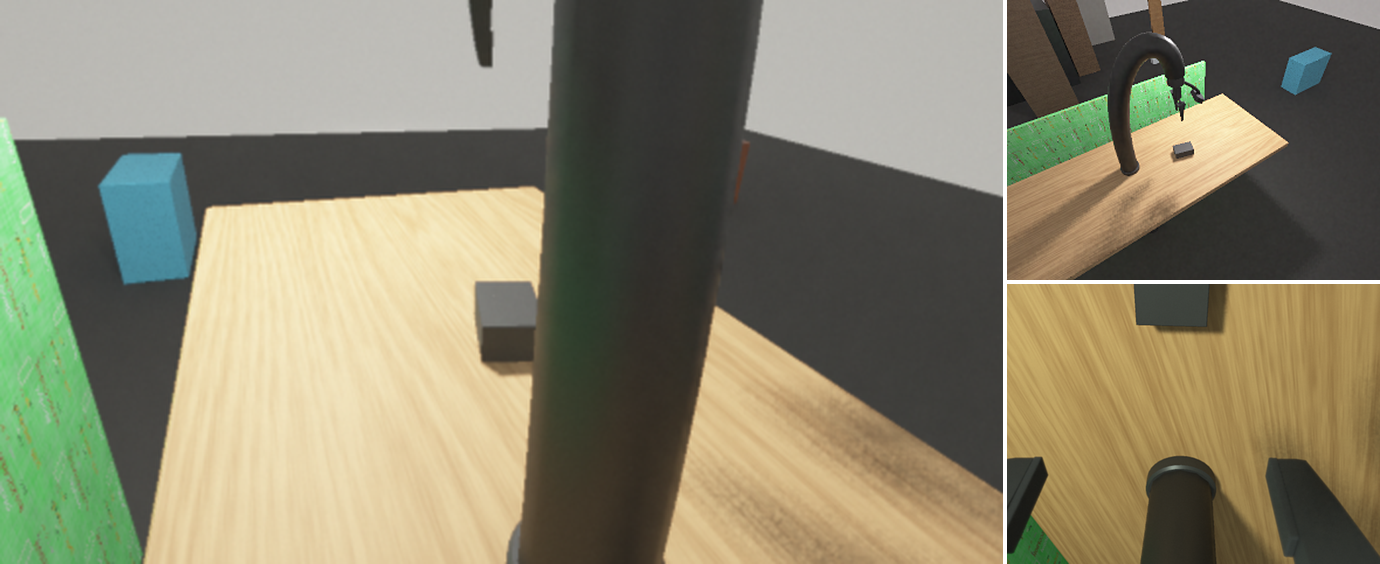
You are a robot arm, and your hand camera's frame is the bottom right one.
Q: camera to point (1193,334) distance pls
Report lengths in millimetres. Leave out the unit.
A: 344
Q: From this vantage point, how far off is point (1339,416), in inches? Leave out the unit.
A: 15.8
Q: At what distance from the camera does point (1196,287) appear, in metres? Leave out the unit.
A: 0.280
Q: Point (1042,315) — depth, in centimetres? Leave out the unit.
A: 33.1
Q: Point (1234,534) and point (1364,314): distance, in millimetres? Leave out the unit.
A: 347
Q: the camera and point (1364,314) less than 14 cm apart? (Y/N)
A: N
